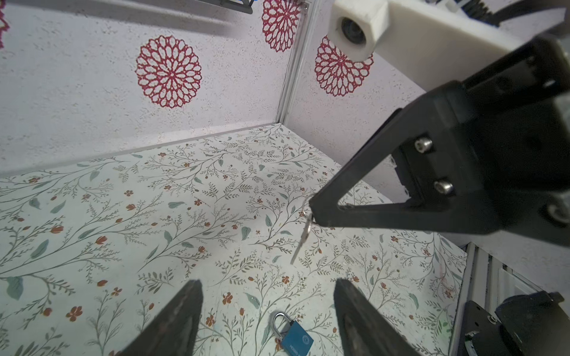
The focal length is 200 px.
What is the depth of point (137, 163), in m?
0.50
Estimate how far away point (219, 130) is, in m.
0.73
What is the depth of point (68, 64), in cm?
40.3
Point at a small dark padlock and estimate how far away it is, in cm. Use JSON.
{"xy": [295, 339], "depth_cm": 28.3}
